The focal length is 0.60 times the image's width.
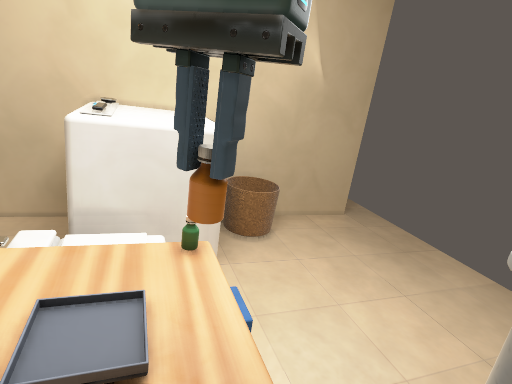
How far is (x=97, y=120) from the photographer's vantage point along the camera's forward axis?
1.456 meters

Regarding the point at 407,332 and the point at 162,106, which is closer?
the point at 407,332

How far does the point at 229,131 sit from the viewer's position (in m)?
0.212

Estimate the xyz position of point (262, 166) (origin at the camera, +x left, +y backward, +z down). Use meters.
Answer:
(-0.058, -2.761, -0.226)

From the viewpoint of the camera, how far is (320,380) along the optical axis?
1265mm

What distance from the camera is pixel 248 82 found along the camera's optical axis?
0.707ft

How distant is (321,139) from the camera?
9.441 ft

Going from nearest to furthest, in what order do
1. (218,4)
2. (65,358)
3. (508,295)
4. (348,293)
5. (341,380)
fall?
(218,4)
(65,358)
(341,380)
(348,293)
(508,295)

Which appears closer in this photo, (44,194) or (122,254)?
(122,254)

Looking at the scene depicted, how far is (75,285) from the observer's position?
0.424 metres

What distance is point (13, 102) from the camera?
6.583 ft

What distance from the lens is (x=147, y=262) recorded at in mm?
502

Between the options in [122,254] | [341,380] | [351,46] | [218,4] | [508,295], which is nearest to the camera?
[218,4]

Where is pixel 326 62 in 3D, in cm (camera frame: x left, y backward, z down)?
(-59.9, -264.9, -110.0)

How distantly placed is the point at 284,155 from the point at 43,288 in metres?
2.492

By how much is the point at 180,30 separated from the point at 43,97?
2353mm

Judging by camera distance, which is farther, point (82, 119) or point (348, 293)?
point (348, 293)

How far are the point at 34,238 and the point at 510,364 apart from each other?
4.877 feet

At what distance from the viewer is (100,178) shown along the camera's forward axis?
1537 mm

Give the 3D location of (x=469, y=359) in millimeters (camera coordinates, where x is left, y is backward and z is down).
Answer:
(-1025, -1498, 805)

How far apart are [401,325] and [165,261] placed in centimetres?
160.1

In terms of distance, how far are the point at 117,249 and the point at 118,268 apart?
60 mm

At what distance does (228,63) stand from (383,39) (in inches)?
121.37
